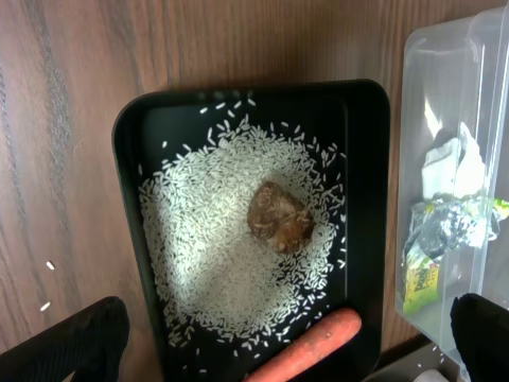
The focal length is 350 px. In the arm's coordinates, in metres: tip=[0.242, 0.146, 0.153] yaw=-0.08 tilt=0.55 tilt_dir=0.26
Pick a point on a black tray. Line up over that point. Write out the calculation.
Black tray: pixel (338, 110)
Going straight down, the gripper lands at: (168, 184)
Gap right in the picture ~ 0.136 m
Gap up in the picture ~ 0.045 m
Picture right, in the arm's axes = (cos(yaw), sin(yaw)) = (cos(-0.08), sin(-0.08)) = (0.997, -0.080)
Picture up, in the arm's axes = (-sin(yaw), cos(yaw)) = (0.080, 0.997)
Move = gap right * picture right + gap up * picture up = 0.136 * (0.997, -0.080) + 0.045 * (0.080, 0.997) = (0.139, 0.034) m
New position = tip + move = (0.242, 0.146) + (0.139, 0.034) = (0.381, 0.180) m
Distance to move = sqrt(0.139**2 + 0.034**2) = 0.143 m
Lined up already (within 0.02 m)? 0.143 >= 0.02, so no
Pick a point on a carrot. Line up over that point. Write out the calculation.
Carrot: pixel (338, 327)
Going straight down, the gripper lands at: (168, 184)
Gap right in the picture ~ 0.134 m
Gap up in the picture ~ -0.147 m
Picture right, in the arm's axes = (cos(yaw), sin(yaw)) = (cos(-0.08), sin(-0.08)) = (0.997, -0.080)
Picture up, in the arm's axes = (-sin(yaw), cos(yaw)) = (0.080, 0.997)
Move = gap right * picture right + gap up * picture up = 0.134 * (0.997, -0.080) + (-0.147) * (0.080, 0.997) = (0.122, -0.157) m
New position = tip + move = (0.242, 0.146) + (0.122, -0.157) = (0.364, -0.011) m
Distance to move = sqrt(0.122**2 + (-0.157)**2) = 0.199 m
Lined up already (within 0.02 m)? 0.199 >= 0.02, so no
